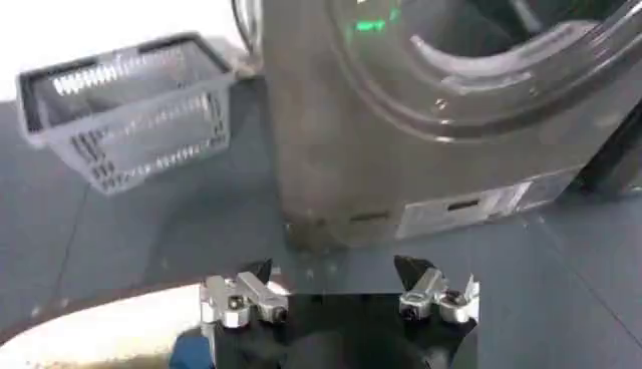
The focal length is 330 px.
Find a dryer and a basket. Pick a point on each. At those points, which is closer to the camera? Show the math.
Dryer: at (386, 164), depth ~ 51.6 cm
Basket: at (125, 107), depth ~ 64.3 cm
Depths: 51.6 < 64.3
Answer: dryer
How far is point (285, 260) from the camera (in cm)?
68.2
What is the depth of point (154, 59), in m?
0.82
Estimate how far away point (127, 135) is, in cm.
68.8
